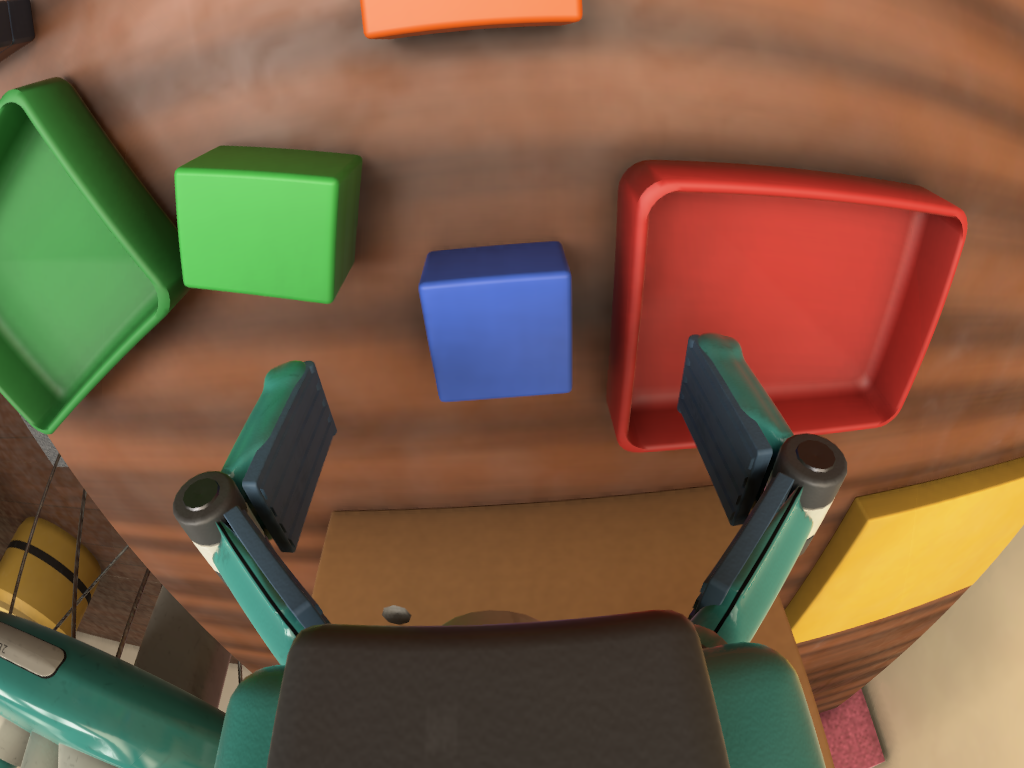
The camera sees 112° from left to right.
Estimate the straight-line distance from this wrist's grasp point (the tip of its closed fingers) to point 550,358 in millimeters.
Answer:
29

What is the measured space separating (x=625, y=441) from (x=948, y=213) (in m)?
0.143

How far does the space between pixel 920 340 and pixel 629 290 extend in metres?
0.128

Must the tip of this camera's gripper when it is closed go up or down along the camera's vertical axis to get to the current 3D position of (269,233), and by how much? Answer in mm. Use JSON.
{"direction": "up", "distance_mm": 41}

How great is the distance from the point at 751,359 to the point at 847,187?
0.080 meters

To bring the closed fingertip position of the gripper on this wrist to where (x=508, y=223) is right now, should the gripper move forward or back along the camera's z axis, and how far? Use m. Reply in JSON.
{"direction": "forward", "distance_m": 0.024}

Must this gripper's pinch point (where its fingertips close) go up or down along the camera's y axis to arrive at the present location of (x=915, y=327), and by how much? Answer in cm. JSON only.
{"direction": "up", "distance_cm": 2.2}

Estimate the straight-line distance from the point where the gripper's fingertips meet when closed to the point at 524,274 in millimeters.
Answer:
32

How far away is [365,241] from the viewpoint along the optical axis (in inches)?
6.37

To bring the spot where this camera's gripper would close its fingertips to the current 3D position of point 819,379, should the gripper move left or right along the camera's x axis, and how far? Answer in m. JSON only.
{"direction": "right", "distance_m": 0.135}

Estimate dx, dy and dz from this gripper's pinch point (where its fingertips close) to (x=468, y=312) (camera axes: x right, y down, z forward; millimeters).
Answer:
(-10, -20, 14)

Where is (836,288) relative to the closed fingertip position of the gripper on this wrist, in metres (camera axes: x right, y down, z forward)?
(0.127, -0.036, 0.035)

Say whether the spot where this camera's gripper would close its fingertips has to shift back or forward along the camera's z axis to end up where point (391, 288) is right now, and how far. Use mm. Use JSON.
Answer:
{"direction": "forward", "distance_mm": 36}

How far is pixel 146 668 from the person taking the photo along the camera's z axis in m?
0.597

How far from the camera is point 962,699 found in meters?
0.416

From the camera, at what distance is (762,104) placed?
135 millimetres

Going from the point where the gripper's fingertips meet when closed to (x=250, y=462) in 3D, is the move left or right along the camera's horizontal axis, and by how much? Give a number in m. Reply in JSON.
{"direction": "left", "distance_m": 0.053}

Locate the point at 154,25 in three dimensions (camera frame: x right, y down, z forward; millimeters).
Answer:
(-112, -112, 109)

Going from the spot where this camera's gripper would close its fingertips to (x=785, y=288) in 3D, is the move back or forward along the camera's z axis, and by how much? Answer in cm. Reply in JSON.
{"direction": "forward", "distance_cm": 3.5}

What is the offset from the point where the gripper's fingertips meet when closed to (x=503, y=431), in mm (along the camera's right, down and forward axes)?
(-1, 20, 78)
